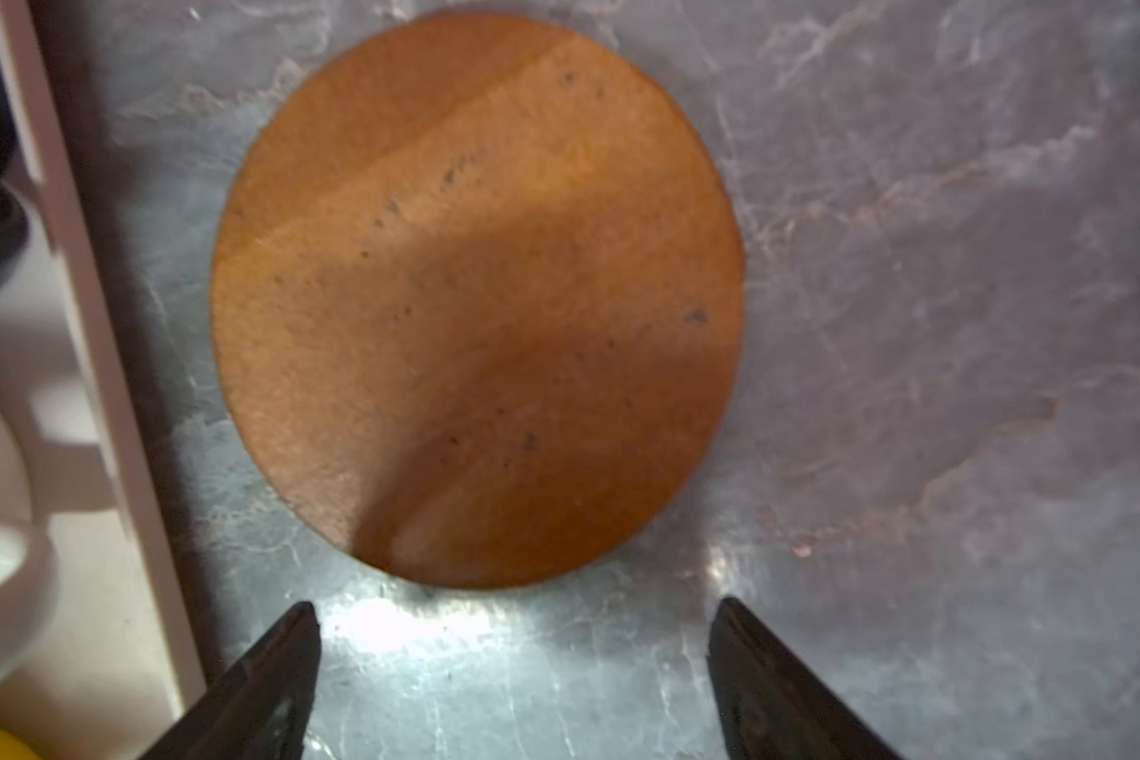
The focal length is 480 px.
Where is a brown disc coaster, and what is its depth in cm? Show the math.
Pixel: (476, 277)
Endpoints: (211, 296), (742, 302)
Apparent size = sqrt((742 - 211)**2 + (302 - 296)**2) = 531 px
Real size ~ 10.9 cm
Depth = focal length * real size / apparent size = 480 * 10.9 / 531 = 9.9 cm
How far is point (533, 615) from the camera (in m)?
0.114
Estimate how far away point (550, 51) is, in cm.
9.4
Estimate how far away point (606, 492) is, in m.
0.099
